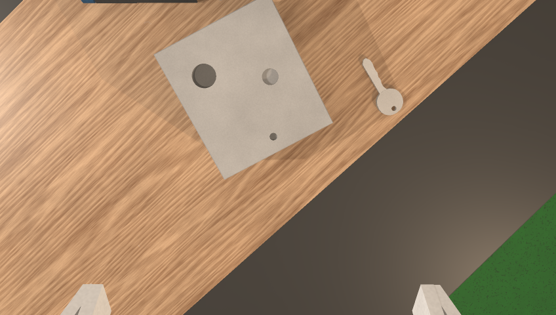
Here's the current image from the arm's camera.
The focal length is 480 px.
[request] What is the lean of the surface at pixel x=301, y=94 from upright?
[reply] 90°
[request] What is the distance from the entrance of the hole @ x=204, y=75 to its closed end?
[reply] 2cm
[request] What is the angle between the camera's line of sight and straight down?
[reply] 12°
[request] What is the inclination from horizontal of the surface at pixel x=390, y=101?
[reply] 0°
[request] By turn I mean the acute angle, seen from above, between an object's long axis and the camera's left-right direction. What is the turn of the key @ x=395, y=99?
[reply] 48°
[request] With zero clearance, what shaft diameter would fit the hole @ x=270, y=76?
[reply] 1cm
